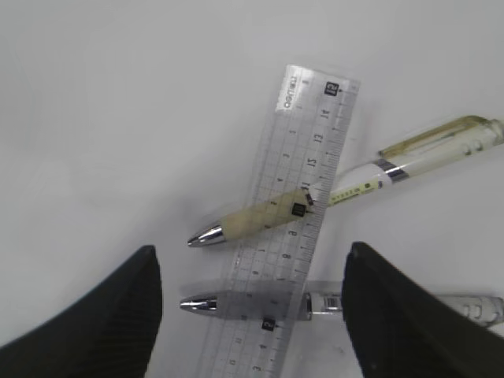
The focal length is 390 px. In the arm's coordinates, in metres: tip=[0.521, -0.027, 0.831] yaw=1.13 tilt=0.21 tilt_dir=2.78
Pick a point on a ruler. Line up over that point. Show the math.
Ruler: pixel (303, 137)
Where the gripper would land: (249, 216)
Error right in the picture ≈ 0.021 m
Error up in the picture ≈ 0.032 m
Picture right, in the arm's axes = (cos(yaw), sin(yaw)) = (cos(1.13), sin(1.13)) = (0.427, 0.904)
Picture up, in the arm's axes = (-sin(yaw), cos(yaw)) = (-0.904, 0.427)
Move = error right × picture right + error up × picture up = 0.021 × (0.427, 0.904) + 0.032 × (-0.904, 0.427) = (-0.020, 0.033) m
Target = tip + move = (0.521, -0.027) + (-0.020, 0.033) = (0.501, 0.006) m
Distance to move = √((-0.020)² + 0.033²) = 0.039 m
Lined up before moving (within 0.02 m)? 0.039 ≥ 0.02, so no
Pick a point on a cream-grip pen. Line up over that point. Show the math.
Cream-grip pen: pixel (468, 135)
Where the gripper would land: (249, 216)
Error right in the picture ≈ 0.088 m
Error up in the picture ≈ 0.032 m
Picture right, in the arm's axes = (cos(yaw), sin(yaw)) = (cos(1.13), sin(1.13)) = (0.427, 0.904)
Picture up, in the arm's axes = (-sin(yaw), cos(yaw)) = (-0.904, 0.427)
Move = error right × picture right + error up × picture up = 0.088 × (0.427, 0.904) + 0.032 × (-0.904, 0.427) = (0.009, 0.093) m
Target = tip + move = (0.521, -0.027) + (0.009, 0.093) = (0.530, 0.066) m
Distance to move = √(0.009² + 0.093²) = 0.093 m
Lined up before moving (within 0.02 m)? 0.093 ≥ 0.02, so no
